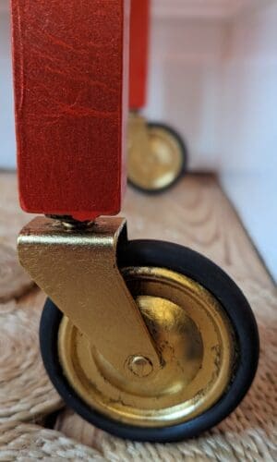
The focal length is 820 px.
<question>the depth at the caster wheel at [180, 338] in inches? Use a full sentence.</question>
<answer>The camera is separated from the caster wheel at [180, 338] by 11.0 inches.</answer>
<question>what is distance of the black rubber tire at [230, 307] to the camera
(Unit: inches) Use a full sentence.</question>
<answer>The black rubber tire at [230, 307] appears at a camera distance of 10.5 inches.</answer>
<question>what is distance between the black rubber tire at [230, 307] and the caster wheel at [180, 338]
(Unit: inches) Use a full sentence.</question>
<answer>The distance separating the black rubber tire at [230, 307] and the caster wheel at [180, 338] is roughly 0.9 inches.</answer>
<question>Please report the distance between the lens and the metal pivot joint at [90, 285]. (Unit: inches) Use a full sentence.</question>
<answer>From where the picture was taken, the metal pivot joint at [90, 285] is about 10.4 inches away.</answer>
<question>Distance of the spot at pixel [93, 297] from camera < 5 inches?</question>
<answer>No</answer>
